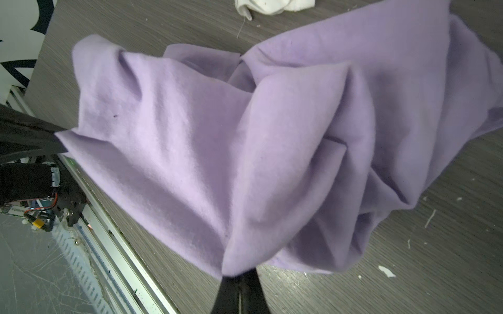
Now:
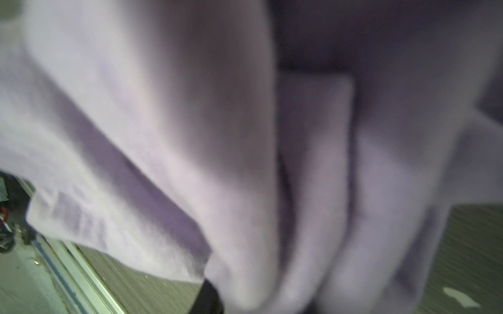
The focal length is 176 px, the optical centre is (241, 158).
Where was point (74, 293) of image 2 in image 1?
[108, 271]
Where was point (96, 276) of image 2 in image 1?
[136, 256]
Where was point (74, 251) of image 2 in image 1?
[118, 235]
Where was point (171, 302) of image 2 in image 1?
[203, 277]
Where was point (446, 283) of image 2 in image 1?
[380, 263]
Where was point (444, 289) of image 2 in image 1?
[379, 266]
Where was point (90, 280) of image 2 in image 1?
[128, 259]
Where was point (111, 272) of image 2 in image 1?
[151, 253]
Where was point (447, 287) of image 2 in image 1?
[380, 265]
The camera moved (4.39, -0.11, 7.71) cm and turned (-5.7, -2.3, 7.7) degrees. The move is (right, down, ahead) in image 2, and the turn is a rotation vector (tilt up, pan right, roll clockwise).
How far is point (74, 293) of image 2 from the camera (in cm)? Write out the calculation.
Match in image 1: (108, 271)
Lens distortion: small, but non-square pixels can throw off triangulation
Estimated depth ≈ 23.5 cm
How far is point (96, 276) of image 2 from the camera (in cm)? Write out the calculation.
Match in image 1: (136, 256)
Lens distortion: small, but non-square pixels can throw off triangulation
Estimated depth ≈ 21.3 cm
